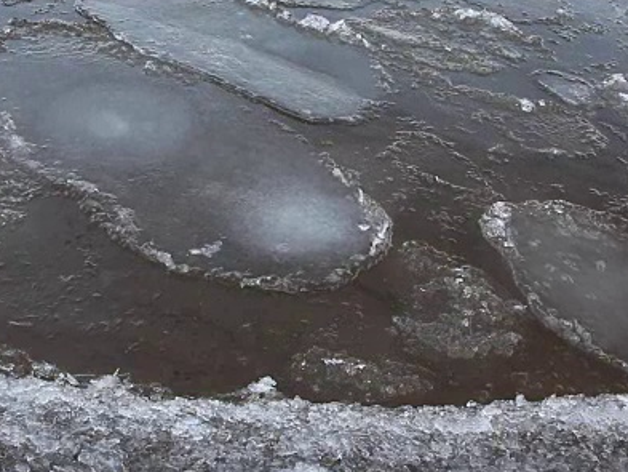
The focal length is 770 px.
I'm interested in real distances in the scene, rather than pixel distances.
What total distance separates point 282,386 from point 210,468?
0.76 metres

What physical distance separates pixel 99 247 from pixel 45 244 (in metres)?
0.39

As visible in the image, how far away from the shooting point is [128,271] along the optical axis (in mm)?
5408

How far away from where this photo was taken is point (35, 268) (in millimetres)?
5308

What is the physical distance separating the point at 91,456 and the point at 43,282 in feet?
4.89

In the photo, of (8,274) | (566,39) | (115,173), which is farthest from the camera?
(566,39)

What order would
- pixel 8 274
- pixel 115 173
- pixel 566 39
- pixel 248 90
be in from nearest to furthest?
1. pixel 8 274
2. pixel 115 173
3. pixel 248 90
4. pixel 566 39

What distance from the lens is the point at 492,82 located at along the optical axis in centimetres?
831

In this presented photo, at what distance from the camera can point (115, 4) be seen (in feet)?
28.9

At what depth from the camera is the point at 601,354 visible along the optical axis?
210 inches

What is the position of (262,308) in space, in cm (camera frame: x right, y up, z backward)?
(-35, -50, -529)

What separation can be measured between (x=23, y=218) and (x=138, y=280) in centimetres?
109

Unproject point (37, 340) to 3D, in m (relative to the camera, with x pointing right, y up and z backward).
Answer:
(-1.76, -0.66, -4.83)

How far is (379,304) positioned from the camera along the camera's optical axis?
5412 millimetres

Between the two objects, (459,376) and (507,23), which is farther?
(507,23)

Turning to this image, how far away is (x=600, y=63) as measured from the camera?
8.94m

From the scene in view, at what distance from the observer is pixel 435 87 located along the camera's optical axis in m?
8.06

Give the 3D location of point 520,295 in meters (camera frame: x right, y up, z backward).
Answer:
(1.51, -0.43, -5.68)

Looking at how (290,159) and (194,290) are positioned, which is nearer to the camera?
(194,290)

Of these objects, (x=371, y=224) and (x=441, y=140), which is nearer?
(x=371, y=224)

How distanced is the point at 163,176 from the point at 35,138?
1191 millimetres

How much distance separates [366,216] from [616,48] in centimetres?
499

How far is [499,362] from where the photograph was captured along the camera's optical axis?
5156 mm
